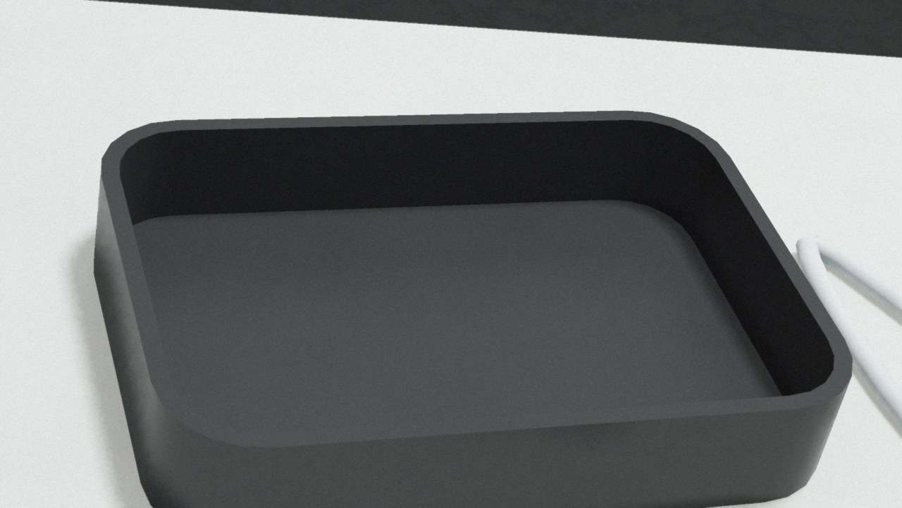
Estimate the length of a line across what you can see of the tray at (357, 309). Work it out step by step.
Real span ≈ 15.8 cm
Opposite edges: (101, 309), (825, 309)
Span in pixels = 825 - 101 = 724 px
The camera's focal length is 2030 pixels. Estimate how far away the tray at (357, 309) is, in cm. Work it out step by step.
Distance = focal length * real span / span in pixels = 2030 * 15.8 / 724 = 44.3 cm
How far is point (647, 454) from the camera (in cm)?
41.3
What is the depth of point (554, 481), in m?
0.41
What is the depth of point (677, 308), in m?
0.48
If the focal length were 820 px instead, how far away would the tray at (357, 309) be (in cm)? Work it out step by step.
Distance = focal length * real span / span in pixels = 820 * 15.8 / 724 = 17.9 cm
